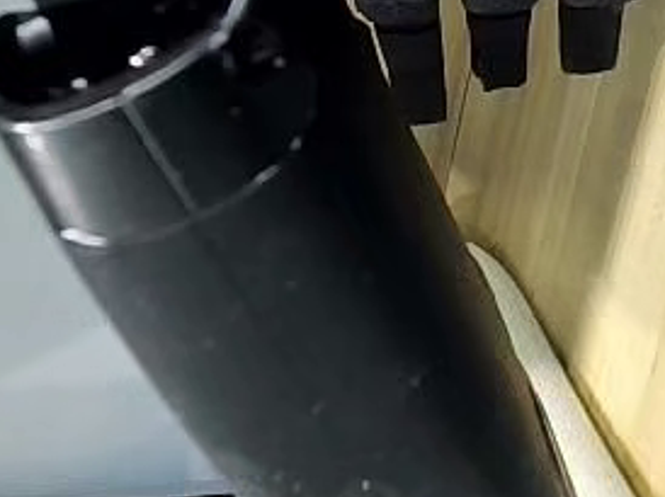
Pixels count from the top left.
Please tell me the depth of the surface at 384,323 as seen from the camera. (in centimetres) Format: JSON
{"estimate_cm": 7.0}
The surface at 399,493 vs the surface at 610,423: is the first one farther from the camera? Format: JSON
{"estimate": false}
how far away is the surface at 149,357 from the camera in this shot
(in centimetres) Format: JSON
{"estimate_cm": 7.0}
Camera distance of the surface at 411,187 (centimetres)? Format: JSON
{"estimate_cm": 7.1}
